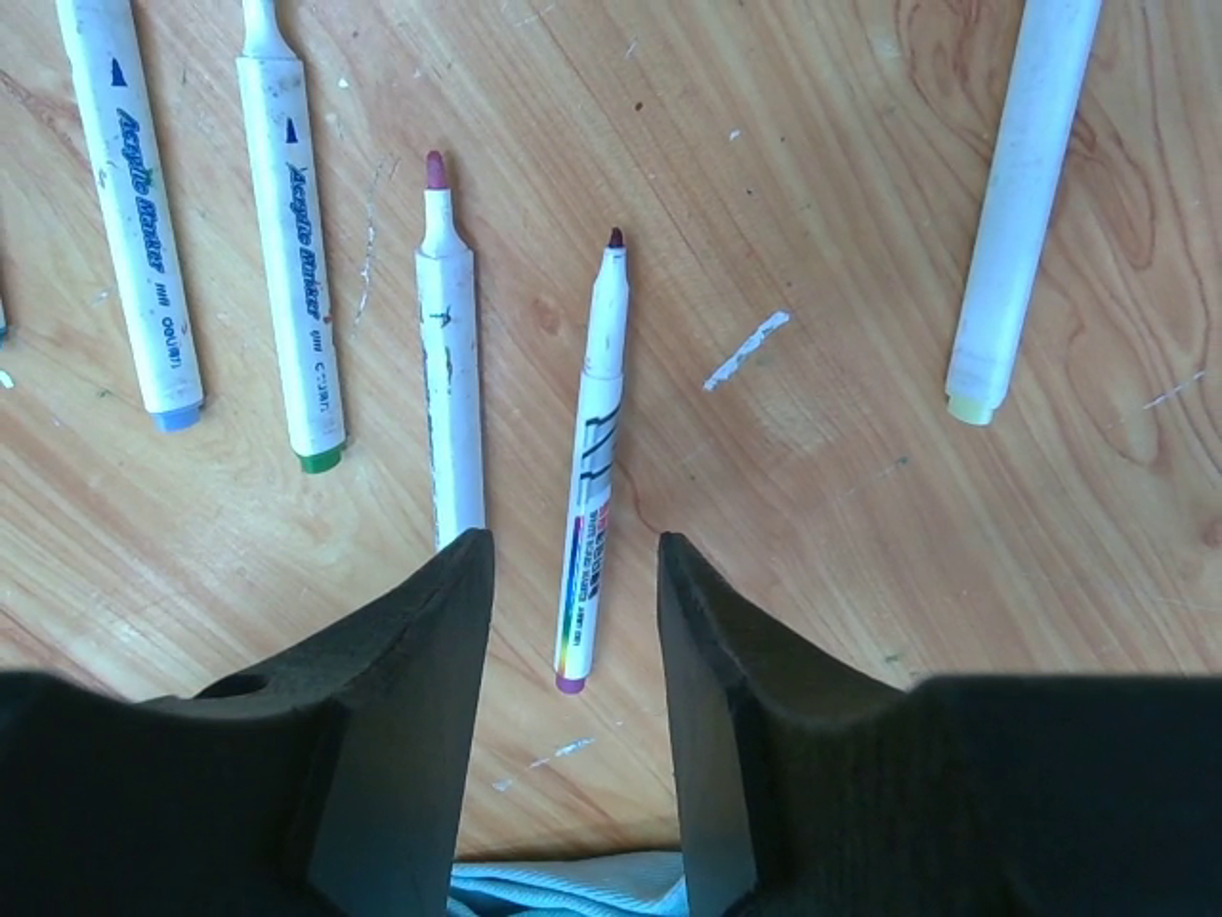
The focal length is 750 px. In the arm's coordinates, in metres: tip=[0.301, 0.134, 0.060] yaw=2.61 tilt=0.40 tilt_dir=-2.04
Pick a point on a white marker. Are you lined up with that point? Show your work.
White marker: at (117, 115)
Where the gripper would land: (583, 467)
Gap right in the picture ≈ -0.094 m
Gap up in the picture ≈ 0.078 m
Picture right, in the arm's axes = (cos(yaw), sin(yaw)) = (cos(2.61), sin(2.61)) = (-0.862, 0.507)
Picture up, in the arm's axes = (-sin(yaw), cos(yaw)) = (-0.507, -0.862)
Move = gap right × picture right + gap up × picture up = -0.094 × (-0.862, 0.507) + 0.078 × (-0.507, -0.862) = (0.041, -0.115) m
New position = tip + move = (0.301, 0.134) + (0.041, -0.115) = (0.342, 0.019) m
Length of the move = √(0.041² + (-0.115)²) = 0.122 m
Lined up (within 0.02 m)? 0.122 ≥ 0.02, so no
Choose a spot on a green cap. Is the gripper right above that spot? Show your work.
Green cap: at (319, 463)
Where the gripper would land: (583, 467)
Gap right in the picture ≈ -0.065 m
Gap up in the picture ≈ 0.000 m
Picture right, in the arm's axes = (cos(yaw), sin(yaw)) = (cos(2.61), sin(2.61)) = (-0.862, 0.507)
Picture up, in the arm's axes = (-sin(yaw), cos(yaw)) = (-0.507, -0.862)
Move = gap right × picture right + gap up × picture up = -0.065 × (-0.862, 0.507) + 0.000 × (-0.507, -0.862) = (0.056, -0.033) m
New position = tip + move = (0.301, 0.134) + (0.056, -0.033) = (0.357, 0.101) m
Length of the move = √(0.056² + (-0.033)²) = 0.065 m
Lined up (within 0.02 m)? 0.065 ≥ 0.02, so no
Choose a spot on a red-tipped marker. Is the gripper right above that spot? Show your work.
Red-tipped marker: at (434, 167)
Where the gripper would land: (583, 467)
Gap right in the picture ≈ -0.030 m
Gap up in the picture ≈ 0.068 m
Picture right, in the arm's axes = (cos(yaw), sin(yaw)) = (cos(2.61), sin(2.61)) = (-0.862, 0.507)
Picture up, in the arm's axes = (-sin(yaw), cos(yaw)) = (-0.507, -0.862)
Move = gap right × picture right + gap up × picture up = -0.030 × (-0.862, 0.507) + 0.068 × (-0.507, -0.862) = (-0.009, -0.074) m
New position = tip + move = (0.301, 0.134) + (-0.009, -0.074) = (0.292, 0.060) m
Length of the move = √((-0.009)² + (-0.074)²) = 0.075 m
Lined up (within 0.02 m)? 0.075 ≥ 0.02, so no
